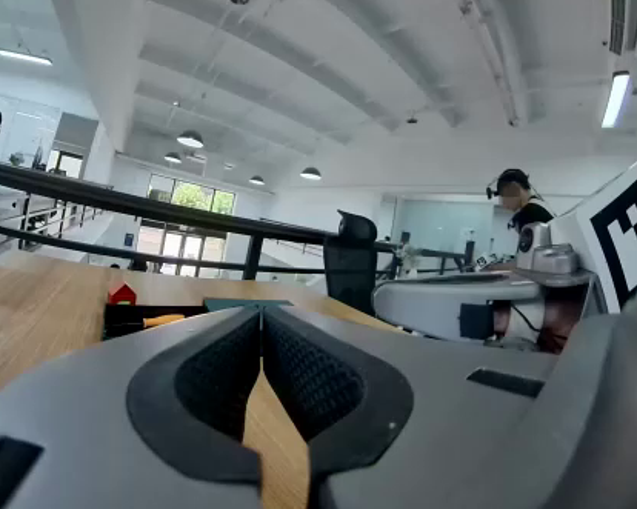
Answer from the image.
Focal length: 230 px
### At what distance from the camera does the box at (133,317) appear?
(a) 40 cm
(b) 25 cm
a

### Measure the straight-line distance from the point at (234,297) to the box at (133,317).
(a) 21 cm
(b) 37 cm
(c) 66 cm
b

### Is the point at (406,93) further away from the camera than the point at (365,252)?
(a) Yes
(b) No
a

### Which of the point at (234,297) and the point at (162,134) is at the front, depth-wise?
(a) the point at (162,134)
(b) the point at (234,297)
b

